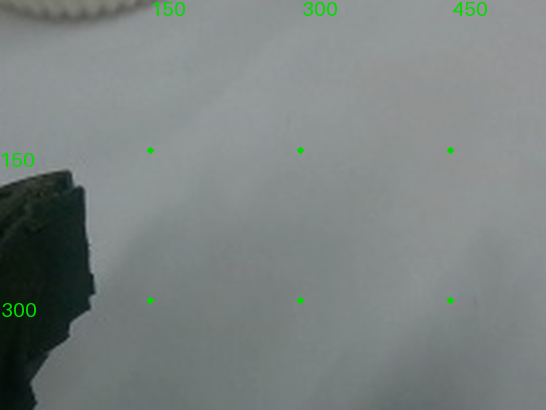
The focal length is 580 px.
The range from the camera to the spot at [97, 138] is twenty centimetres.
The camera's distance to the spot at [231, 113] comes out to twenty centimetres.
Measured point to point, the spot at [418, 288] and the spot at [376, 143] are five centimetres apart.
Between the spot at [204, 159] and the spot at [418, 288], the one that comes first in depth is the spot at [418, 288].
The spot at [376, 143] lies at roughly nineteen centimetres from the camera.
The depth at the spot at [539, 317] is sixteen centimetres.
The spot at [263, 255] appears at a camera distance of eighteen centimetres.
